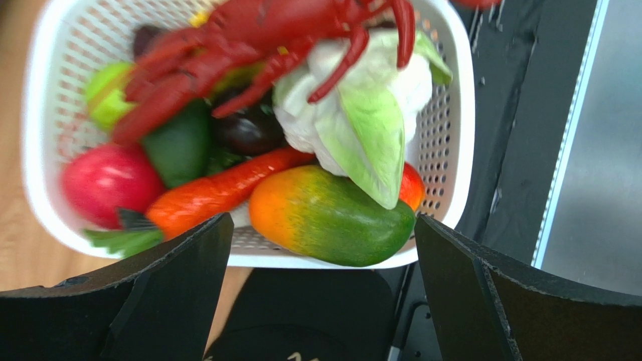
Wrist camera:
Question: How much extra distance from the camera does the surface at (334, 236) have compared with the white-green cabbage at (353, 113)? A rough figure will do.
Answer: Around 4 centimeters, I think.

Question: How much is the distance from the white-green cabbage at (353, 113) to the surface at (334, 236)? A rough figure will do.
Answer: Roughly 8 centimeters in a straight line.

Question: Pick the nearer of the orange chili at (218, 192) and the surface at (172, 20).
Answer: The orange chili at (218, 192) is closest.

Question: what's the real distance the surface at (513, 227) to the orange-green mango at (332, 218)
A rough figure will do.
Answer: About 23 centimeters apart.

